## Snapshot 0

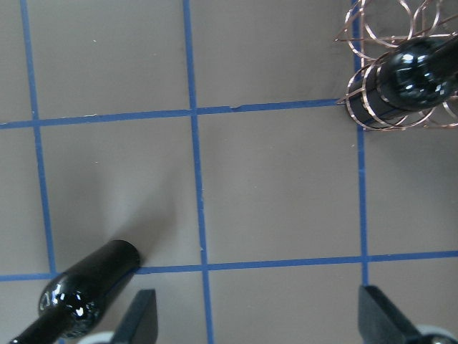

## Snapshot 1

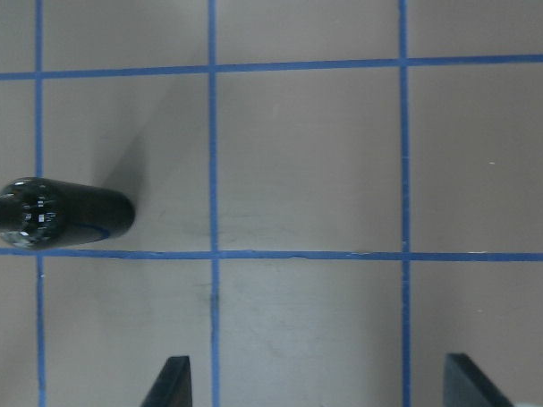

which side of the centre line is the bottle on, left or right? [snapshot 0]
Left
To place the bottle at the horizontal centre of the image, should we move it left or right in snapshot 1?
Right
